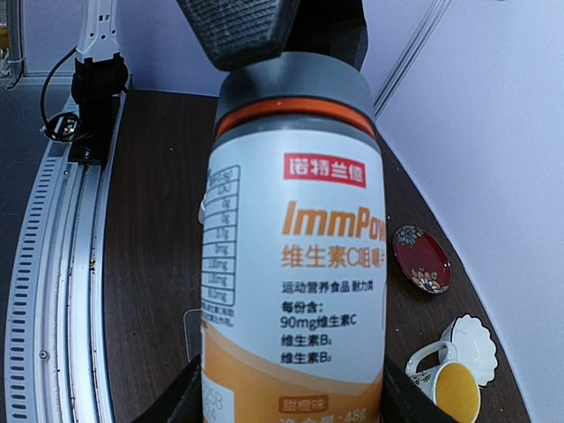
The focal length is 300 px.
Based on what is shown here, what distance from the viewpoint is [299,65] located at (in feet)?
0.23

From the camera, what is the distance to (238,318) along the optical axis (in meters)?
0.06

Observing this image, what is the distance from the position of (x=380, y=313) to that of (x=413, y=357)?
38.6cm

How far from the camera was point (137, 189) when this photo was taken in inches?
16.49

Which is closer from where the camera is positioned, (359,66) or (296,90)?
(296,90)

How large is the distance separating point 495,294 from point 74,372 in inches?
30.42

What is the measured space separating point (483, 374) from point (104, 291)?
0.60 meters

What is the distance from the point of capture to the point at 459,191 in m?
0.65

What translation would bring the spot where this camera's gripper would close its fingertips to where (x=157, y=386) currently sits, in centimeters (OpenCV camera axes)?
(-14.2, 13.8, 17.3)

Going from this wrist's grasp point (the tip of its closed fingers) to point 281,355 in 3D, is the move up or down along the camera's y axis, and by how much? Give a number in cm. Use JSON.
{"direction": "up", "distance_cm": 2.4}

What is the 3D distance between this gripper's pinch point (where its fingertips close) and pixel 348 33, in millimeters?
149

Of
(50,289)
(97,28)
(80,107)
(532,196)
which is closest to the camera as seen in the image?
(50,289)

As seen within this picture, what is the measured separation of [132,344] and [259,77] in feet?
1.08

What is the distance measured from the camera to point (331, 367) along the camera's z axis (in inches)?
2.26

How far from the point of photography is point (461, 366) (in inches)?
11.09

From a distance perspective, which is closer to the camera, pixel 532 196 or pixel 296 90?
pixel 296 90

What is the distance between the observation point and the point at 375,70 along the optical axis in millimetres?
803

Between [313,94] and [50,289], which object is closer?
[313,94]

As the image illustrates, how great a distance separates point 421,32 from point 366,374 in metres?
0.92

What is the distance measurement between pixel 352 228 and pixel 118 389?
32.5 cm

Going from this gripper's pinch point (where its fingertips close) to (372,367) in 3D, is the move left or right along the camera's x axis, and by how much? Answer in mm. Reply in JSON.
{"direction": "right", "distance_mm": 19}

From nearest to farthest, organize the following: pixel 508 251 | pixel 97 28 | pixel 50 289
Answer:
pixel 50 289 < pixel 97 28 < pixel 508 251

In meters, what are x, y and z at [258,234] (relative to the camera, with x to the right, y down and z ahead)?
(-0.006, 0.005, 0.062)

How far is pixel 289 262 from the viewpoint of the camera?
60 millimetres

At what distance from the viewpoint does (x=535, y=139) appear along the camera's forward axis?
47.3 cm

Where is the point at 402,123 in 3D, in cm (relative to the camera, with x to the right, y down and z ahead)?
(34.4, -25.3, 81.8)

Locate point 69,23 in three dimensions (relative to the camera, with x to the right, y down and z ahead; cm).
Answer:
(-46.8, -40.1, 43.7)
